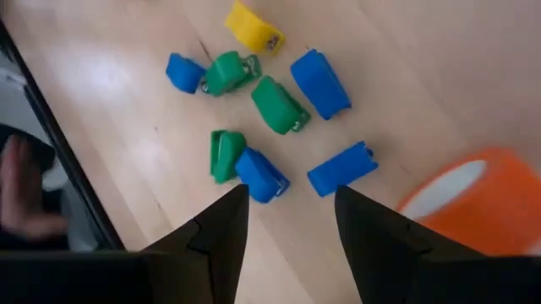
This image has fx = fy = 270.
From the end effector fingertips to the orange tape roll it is 0.062 meters.
